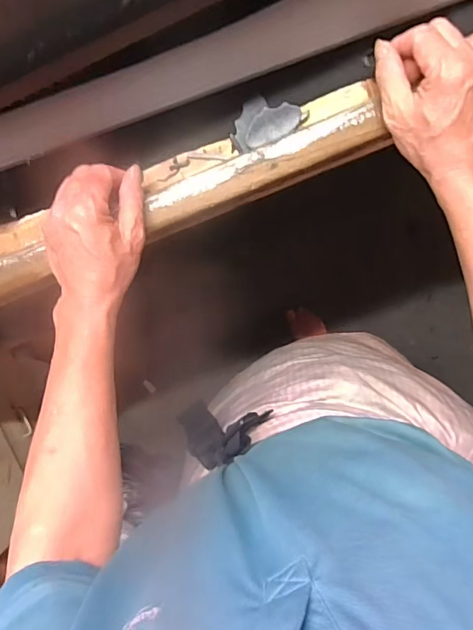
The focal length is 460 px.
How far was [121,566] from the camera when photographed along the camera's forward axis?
35.3 cm

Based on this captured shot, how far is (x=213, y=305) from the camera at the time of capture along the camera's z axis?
4.795 feet

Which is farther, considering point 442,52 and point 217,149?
point 217,149

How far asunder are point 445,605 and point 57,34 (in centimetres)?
43.4

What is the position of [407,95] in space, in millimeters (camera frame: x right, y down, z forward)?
(142, -182, 386)

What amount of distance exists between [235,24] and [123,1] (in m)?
0.11

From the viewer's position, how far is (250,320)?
4.884 ft

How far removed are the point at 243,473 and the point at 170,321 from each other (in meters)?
1.09

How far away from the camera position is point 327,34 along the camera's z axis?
40.8cm

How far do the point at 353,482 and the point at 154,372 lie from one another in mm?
1145

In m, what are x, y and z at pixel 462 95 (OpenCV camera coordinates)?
(0.177, -0.172, 0.365)

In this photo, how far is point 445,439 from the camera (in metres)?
0.48

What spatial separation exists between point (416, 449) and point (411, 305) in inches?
41.83

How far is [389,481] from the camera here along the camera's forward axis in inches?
12.22

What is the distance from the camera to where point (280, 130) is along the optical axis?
44.2cm

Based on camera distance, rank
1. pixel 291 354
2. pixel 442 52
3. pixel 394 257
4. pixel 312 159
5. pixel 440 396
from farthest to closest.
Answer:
pixel 394 257, pixel 291 354, pixel 440 396, pixel 312 159, pixel 442 52

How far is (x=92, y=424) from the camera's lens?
0.38 meters

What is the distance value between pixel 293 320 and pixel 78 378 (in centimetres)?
106.9

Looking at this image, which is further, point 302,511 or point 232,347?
point 232,347

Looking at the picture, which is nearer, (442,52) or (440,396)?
(442,52)

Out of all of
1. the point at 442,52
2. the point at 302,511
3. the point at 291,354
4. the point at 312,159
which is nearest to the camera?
the point at 302,511

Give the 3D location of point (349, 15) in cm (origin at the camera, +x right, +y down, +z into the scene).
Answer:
(9.8, -26.1, 40.5)

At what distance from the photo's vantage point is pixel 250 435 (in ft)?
1.55
